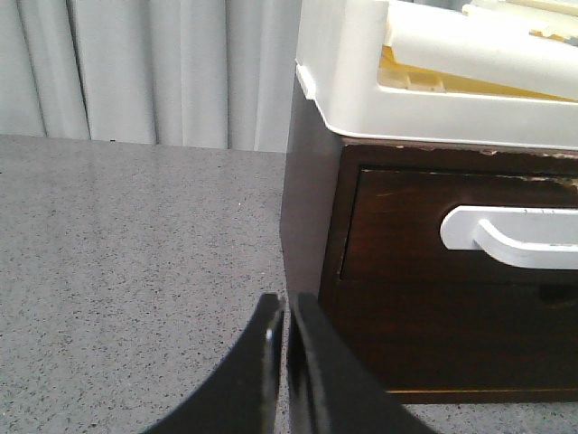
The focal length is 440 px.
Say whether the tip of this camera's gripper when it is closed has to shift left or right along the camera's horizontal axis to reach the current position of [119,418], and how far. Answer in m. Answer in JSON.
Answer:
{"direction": "left", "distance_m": 0.121}

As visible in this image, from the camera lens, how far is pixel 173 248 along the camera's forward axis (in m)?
0.511

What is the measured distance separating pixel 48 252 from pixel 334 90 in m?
0.382

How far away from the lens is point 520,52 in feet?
0.800

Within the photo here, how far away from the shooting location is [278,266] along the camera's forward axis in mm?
499

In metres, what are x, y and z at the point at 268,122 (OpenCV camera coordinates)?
(-0.036, -0.132, 0.768)

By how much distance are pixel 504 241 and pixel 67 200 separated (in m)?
0.525

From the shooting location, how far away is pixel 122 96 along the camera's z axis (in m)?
0.727

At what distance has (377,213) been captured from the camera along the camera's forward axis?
270mm

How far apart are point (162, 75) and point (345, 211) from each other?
55.9 cm

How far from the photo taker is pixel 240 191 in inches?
25.62

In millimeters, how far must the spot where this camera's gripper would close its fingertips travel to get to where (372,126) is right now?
163

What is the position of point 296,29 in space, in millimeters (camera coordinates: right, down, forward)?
(11, -261, 688)

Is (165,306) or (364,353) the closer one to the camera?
(364,353)

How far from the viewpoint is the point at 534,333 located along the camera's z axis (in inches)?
12.91

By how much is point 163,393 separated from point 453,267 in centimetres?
23.4

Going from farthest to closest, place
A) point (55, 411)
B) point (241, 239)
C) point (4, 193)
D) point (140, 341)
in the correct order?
point (4, 193) → point (241, 239) → point (140, 341) → point (55, 411)

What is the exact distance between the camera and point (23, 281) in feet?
1.438

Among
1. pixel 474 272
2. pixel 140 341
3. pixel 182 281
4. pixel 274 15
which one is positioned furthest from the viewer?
pixel 274 15

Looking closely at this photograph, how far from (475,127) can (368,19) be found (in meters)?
0.088

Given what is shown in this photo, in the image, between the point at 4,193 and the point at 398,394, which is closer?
the point at 398,394

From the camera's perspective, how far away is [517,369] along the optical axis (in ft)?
1.131

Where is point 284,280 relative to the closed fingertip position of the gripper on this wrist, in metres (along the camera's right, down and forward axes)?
(-0.006, 0.055, 0.361)

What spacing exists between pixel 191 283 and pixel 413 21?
1.086 feet

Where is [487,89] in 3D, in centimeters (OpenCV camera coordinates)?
(11.1, -6.2, 25.3)

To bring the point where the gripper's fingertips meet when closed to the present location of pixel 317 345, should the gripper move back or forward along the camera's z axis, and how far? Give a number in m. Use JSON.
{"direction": "back", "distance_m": 0.030}
